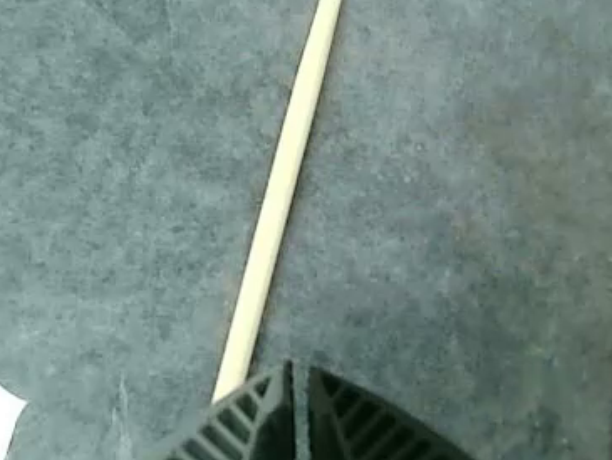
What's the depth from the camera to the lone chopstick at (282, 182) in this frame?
16.2 centimeters

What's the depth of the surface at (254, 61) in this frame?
16.4 centimeters

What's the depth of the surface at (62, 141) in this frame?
15.8 centimeters

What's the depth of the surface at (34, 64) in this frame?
15.8 centimeters

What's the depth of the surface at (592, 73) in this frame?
17.4 centimeters

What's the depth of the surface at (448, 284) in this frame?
16.7 centimeters

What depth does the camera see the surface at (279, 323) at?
16.1 centimeters

